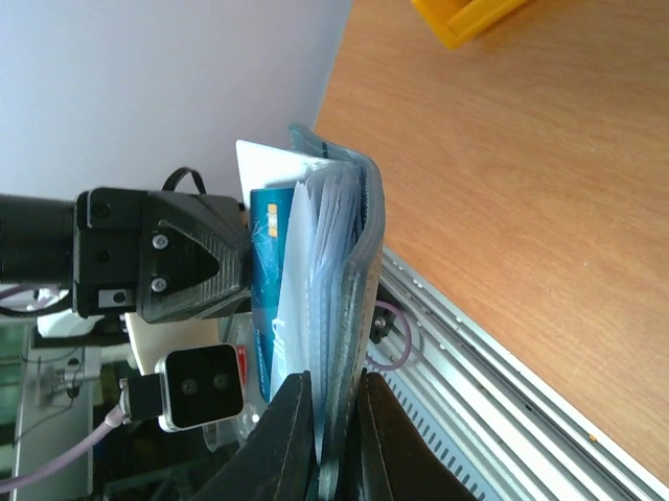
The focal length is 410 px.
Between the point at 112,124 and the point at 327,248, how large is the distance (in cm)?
66.1

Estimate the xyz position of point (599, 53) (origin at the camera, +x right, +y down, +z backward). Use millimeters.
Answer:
(229, -166, -347)

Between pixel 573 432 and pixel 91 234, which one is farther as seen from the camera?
pixel 573 432

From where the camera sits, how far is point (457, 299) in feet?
1.513

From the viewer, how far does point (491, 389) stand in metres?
0.422

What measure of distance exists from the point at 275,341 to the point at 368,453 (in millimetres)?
88

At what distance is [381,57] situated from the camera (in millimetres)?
580

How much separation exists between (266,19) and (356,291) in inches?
27.40

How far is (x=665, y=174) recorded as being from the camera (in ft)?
1.008

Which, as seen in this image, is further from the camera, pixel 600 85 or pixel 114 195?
pixel 600 85

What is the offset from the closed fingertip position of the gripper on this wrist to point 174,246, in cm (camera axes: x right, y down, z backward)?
(-7.9, -3.4, -10.8)

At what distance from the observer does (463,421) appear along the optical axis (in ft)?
1.462

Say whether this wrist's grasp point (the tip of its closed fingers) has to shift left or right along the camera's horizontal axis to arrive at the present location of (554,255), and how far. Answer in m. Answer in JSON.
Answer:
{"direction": "right", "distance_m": 0.203}

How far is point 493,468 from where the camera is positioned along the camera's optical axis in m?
0.414

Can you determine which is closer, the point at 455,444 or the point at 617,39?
the point at 617,39

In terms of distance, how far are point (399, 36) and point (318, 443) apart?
0.576m

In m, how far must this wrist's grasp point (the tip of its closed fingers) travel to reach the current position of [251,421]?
0.844

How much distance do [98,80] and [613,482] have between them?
0.759 m

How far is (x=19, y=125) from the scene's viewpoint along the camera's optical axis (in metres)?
0.573

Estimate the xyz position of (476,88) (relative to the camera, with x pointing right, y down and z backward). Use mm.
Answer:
(158, -175, -448)

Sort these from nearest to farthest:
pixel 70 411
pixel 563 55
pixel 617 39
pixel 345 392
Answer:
pixel 345 392, pixel 617 39, pixel 563 55, pixel 70 411

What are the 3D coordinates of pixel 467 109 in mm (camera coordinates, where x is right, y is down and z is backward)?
(152, -154, -456)

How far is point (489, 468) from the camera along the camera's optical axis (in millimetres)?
417

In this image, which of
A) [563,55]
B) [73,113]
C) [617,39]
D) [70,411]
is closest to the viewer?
[617,39]

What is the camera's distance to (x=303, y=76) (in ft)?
2.412

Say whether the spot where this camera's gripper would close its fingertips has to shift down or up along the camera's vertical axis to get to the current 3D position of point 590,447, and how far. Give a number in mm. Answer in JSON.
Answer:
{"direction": "down", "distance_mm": 136}

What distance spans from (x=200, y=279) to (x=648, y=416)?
0.345 m
